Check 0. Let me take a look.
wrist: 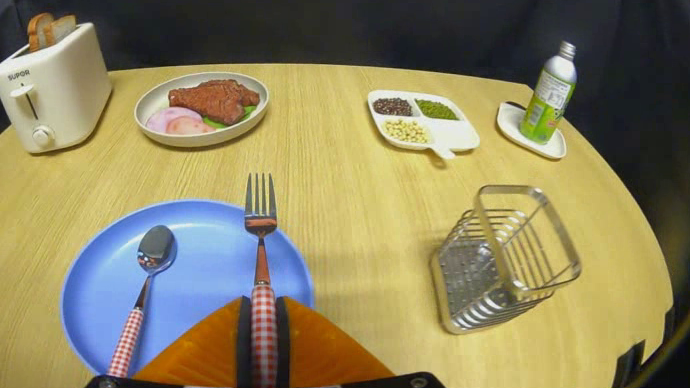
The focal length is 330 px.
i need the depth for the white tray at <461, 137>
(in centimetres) approximately 43.7 centimeters
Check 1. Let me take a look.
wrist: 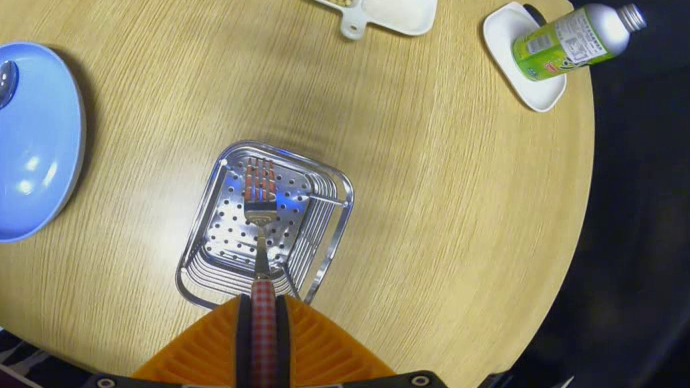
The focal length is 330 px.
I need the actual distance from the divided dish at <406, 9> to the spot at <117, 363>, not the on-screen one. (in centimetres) approximately 47.8 centimeters
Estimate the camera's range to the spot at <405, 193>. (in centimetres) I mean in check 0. approximately 36.4 centimeters
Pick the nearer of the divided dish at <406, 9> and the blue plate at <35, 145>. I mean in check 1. the blue plate
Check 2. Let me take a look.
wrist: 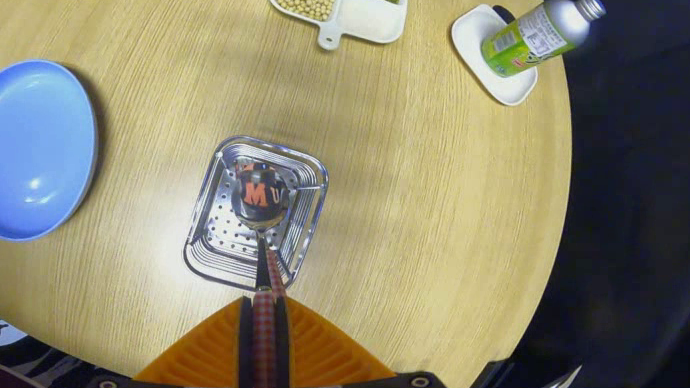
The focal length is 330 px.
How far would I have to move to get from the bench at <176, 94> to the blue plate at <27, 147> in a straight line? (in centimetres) approximately 17.6 centimeters
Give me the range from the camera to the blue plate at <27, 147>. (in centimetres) approximately 20.8 centimeters
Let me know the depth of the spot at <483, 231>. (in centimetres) approximately 35.2 centimeters
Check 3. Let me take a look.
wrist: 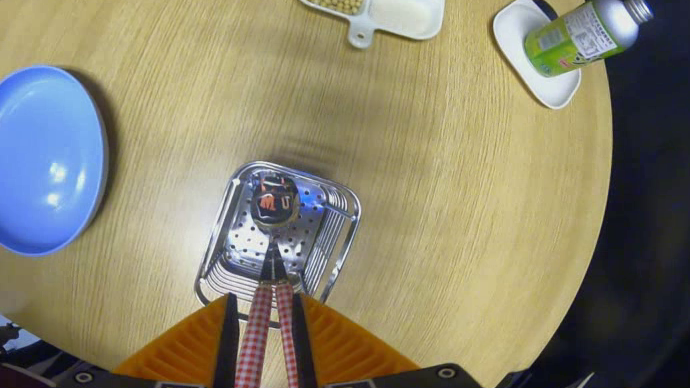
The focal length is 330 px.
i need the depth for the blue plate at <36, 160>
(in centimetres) approximately 20.9 centimeters
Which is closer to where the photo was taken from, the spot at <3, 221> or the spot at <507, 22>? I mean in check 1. the spot at <3, 221>
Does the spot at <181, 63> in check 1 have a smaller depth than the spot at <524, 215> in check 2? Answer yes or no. yes
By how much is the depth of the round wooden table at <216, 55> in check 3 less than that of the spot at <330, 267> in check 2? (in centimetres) 5.0 centimeters
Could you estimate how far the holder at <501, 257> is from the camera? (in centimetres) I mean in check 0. approximately 19.1 centimeters
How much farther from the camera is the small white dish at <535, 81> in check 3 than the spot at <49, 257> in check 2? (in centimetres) 8.1 centimeters
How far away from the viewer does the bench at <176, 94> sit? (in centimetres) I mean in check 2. approximately 26.3 centimeters
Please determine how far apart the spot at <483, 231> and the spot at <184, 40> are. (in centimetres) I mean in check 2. approximately 39.7 centimeters
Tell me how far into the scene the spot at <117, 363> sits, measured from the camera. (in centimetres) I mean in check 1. approximately 21.6 centimeters
